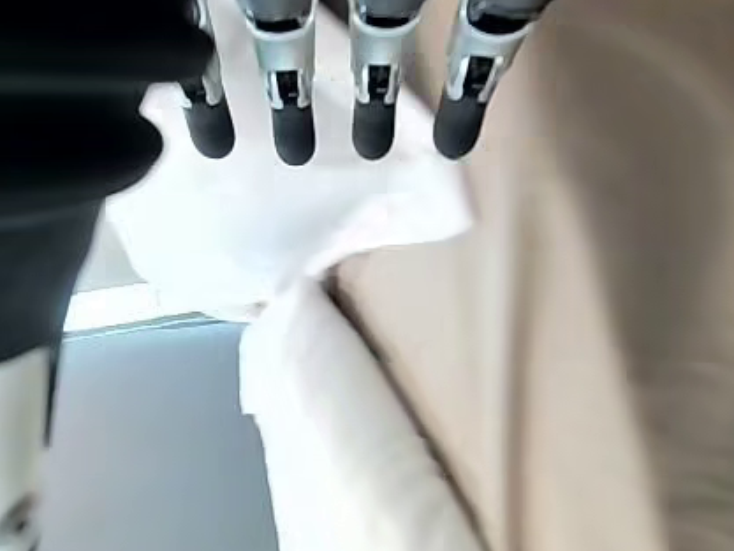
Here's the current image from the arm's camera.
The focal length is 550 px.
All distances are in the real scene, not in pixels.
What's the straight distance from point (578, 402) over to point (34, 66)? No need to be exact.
approx. 309 millimetres
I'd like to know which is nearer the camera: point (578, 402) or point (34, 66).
point (34, 66)
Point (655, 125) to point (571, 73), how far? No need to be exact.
approx. 52 millimetres
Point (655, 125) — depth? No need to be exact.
approx. 312 millimetres
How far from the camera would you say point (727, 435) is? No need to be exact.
approx. 299 millimetres
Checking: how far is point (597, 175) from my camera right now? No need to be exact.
approx. 307 millimetres
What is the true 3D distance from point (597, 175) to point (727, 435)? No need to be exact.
approx. 142 millimetres
